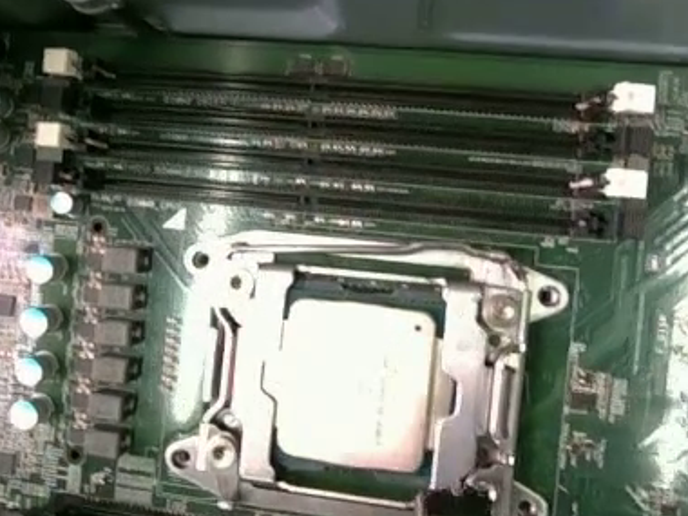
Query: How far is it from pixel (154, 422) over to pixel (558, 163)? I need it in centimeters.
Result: 12.9
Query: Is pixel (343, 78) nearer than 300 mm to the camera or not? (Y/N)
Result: Y
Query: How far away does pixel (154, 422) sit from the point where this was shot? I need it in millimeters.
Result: 199
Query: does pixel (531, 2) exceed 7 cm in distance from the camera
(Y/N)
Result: Y
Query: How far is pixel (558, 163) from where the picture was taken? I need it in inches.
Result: 7.3
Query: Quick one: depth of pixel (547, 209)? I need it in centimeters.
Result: 18.7
